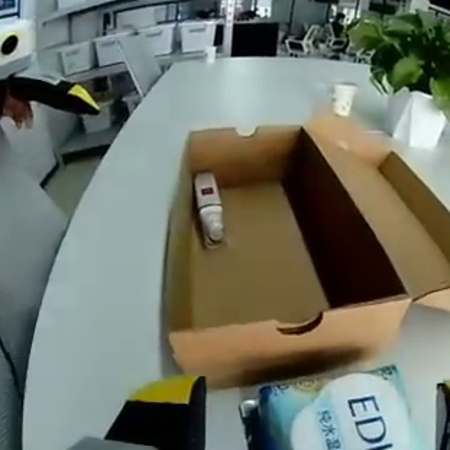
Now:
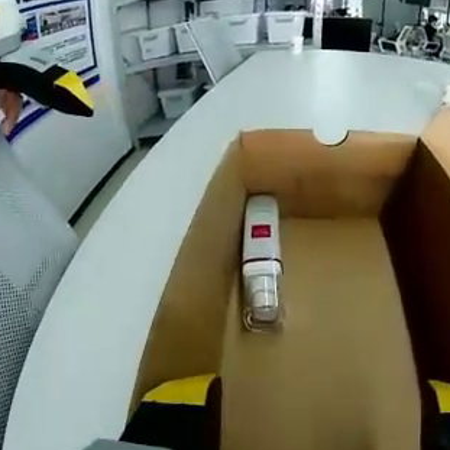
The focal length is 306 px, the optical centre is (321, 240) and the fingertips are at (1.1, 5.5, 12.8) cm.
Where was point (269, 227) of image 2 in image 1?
[212, 189]
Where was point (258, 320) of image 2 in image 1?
[212, 240]
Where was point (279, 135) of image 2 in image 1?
[215, 132]
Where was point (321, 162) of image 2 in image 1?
[242, 148]
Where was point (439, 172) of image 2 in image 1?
[315, 150]
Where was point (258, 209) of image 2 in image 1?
[202, 180]
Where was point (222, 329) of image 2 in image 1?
[189, 249]
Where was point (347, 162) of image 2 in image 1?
[258, 147]
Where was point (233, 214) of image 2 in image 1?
[188, 187]
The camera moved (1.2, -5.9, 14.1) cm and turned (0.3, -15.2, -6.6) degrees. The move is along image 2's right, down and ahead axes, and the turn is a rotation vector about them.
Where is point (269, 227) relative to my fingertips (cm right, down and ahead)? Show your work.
Match in image 1: (212, 189)
Lens distortion: too large to triangulate
Estimated depth ≈ 23.3 cm
Right of the camera = (x - centre x) · depth / focal length = (269 - 321) · 23.3 / 306 = -4.0 cm
Down from the camera = (y - centre y) · depth / focal length = (227 - 240) · 23.3 / 306 = -1.0 cm
Offset = (right, down, depth) - fingertips = (-4.0, -1.0, 23.3) - (1.1, 5.5, 12.8) = (-5.1, -6.5, 10.5) cm
If I closed now, would that point be between the fingertips? no
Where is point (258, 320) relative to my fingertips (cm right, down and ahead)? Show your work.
Match in image 1: (212, 240)
Lens distortion: small
With the camera's turn undone = (212, 240) rotated by (-0.3, 15.2, 6.6) degrees = (298, 234)
Disparity in y = 234 - 320 = -86 px
Pixels from centre = 234 - 240 = -6 px
Depth = (focal length · move down - pixels from centre · move ahead) / disparity = (306 · (-5.9) - (-6) · 14.1) / (-86) = (-1805.4 - (-84.6)) / (-86) = -1720.8 / (-86) = 20.0 cm
Right of the camera ≈ -4.3 cm
Down from the camera ≈ 5.4 cm
Offset = (right, down, depth) - fingertips = (-4.3, 5.4, 20.0) - (1.1, 5.5, 12.8) = (-5.4, -0.1, 7.2) cm
If I closed now, would that point be between the fingertips? no
